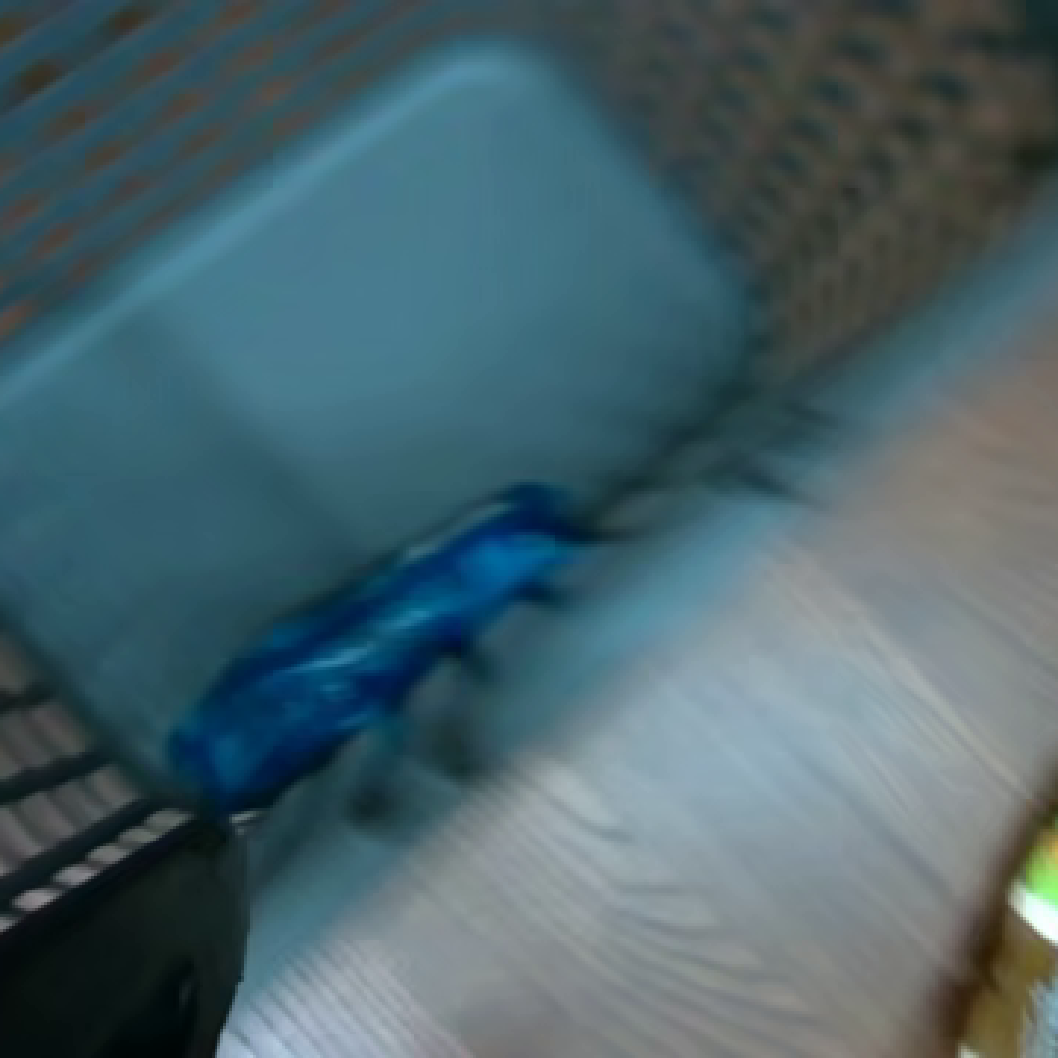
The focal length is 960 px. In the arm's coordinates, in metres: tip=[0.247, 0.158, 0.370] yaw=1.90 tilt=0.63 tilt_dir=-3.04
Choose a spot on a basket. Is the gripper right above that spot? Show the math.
Basket: pixel (201, 280)
Going straight down, the gripper lands at: (522, 717)
Gap right in the picture ≈ -0.156 m
Gap up in the picture ≈ 0.199 m
Picture right, in the arm's axes = (cos(yaw), sin(yaw)) = (cos(1.90), sin(1.90)) = (-0.323, 0.946)
Picture up, in the arm's axes = (-sin(yaw), cos(yaw)) = (-0.946, -0.323)
Move = gap right × picture right + gap up × picture up = -0.156 × (-0.323, 0.946) + 0.199 × (-0.946, -0.323) = (-0.138, -0.212) m
Target = tip + move = (0.247, 0.158) + (-0.138, -0.212) = (0.109, -0.054) m
Distance to move = √((-0.138)² + (-0.212)²) = 0.253 m
Lined up (within 0.02 m)? 0.253 ≥ 0.02, so no
